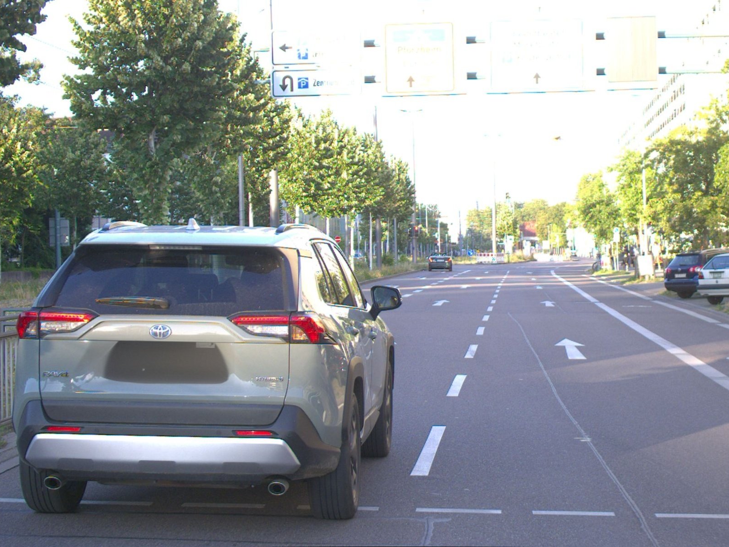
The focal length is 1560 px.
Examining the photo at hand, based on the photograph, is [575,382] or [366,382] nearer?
[366,382]

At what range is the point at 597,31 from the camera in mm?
39665

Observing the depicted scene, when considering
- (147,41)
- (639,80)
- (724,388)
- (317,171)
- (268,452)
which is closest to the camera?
(268,452)

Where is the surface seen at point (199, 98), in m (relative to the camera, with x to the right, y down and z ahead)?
(-2.88, -3.03, 27.27)

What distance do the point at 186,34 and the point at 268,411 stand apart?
20.5 metres

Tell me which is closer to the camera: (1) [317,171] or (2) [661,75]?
(2) [661,75]

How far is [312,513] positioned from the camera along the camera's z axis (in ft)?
26.3

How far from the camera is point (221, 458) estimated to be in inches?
293

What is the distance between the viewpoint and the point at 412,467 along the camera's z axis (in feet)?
38.1

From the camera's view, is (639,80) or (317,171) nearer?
(639,80)

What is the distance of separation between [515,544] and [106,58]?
21.0m

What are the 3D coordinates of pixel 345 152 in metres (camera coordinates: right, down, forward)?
(-0.80, -5.15, 66.88)

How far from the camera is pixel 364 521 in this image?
936 centimetres

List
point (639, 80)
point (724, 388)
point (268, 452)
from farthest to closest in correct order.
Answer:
1. point (639, 80)
2. point (724, 388)
3. point (268, 452)

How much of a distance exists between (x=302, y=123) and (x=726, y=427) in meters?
34.2

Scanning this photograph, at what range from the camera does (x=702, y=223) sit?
172 ft

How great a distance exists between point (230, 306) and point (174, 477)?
6.21 ft

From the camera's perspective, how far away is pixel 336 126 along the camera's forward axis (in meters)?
57.6

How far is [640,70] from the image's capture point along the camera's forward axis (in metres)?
39.6

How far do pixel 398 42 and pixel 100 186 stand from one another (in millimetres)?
30391

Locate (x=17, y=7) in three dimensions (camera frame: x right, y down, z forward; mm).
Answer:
(-3785, -2889, 17085)

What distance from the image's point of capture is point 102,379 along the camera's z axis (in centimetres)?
750

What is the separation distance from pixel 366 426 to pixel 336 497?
0.94 meters
